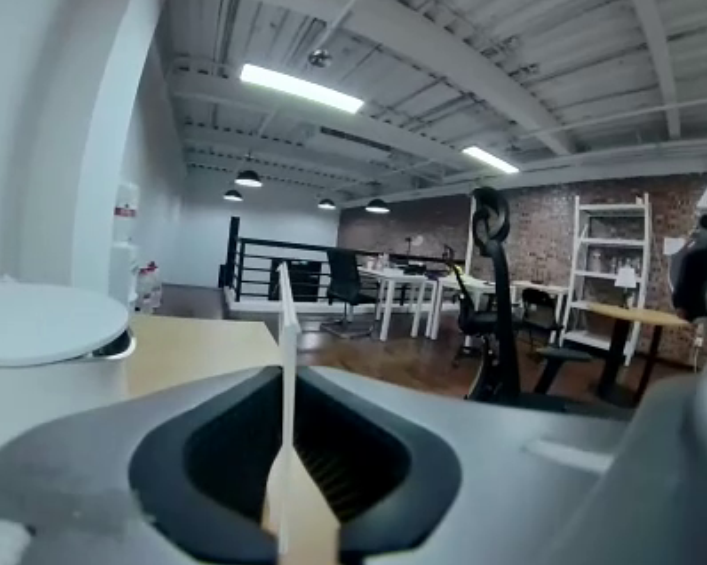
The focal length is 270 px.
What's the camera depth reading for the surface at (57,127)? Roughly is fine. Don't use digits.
forty-seven centimetres
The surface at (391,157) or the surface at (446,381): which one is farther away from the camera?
the surface at (391,157)
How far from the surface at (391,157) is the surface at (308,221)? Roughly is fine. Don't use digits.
one hundred seventy centimetres
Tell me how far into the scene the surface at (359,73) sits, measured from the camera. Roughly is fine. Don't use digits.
two hundred twenty-nine centimetres
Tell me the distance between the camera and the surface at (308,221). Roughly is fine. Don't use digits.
four hundred twenty-seven centimetres
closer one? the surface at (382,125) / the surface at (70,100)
the surface at (70,100)
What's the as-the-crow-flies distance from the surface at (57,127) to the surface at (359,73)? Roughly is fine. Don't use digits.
two hundred seventy centimetres
